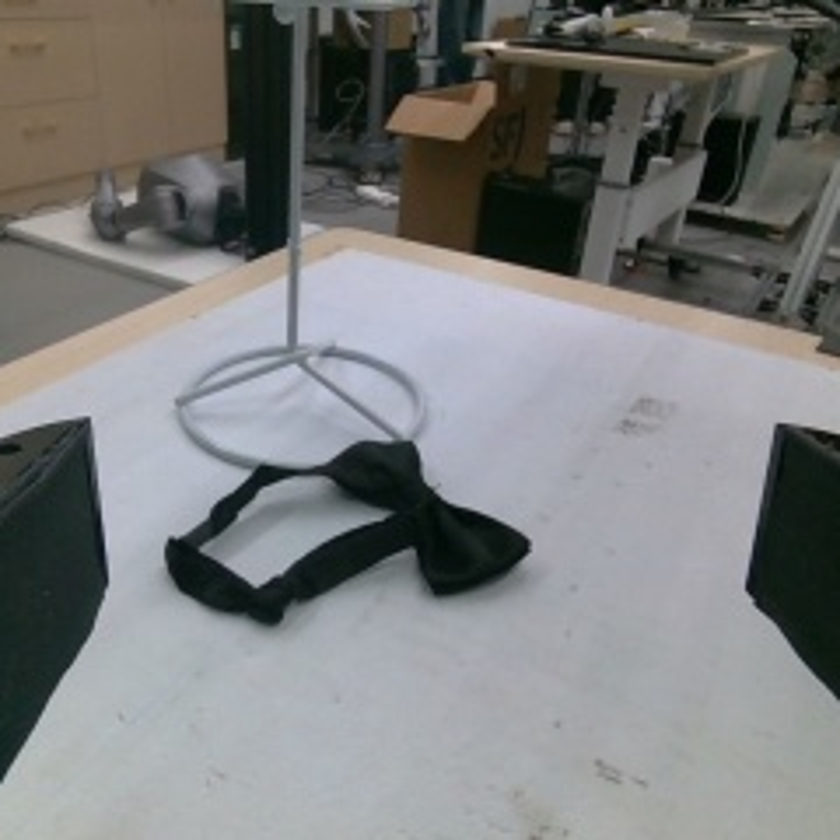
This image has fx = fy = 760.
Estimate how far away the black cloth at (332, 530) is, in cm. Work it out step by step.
True size ≈ 12.8 cm
Opposite edges: (166, 559), (466, 507)
Size in pixels = sqrt((466 - 166)^2 + (559 - 507)^2) = 304 px
Distance = focal length * true size / size in pixels = 760 * 12.8 / 304 = 32.0 cm
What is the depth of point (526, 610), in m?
0.299
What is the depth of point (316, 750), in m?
0.241
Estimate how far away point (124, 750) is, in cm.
23.9
